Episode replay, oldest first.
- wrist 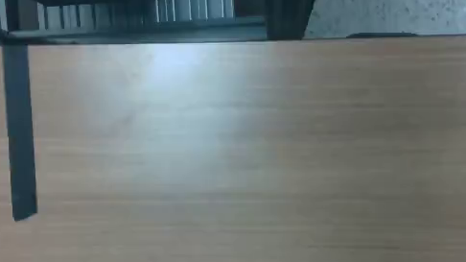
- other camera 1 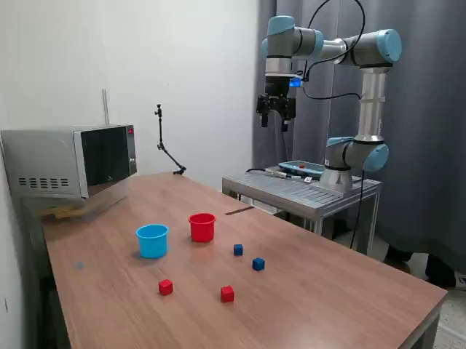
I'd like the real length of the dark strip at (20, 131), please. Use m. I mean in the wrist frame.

0.157 m

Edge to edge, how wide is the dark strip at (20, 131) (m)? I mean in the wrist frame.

0.024 m

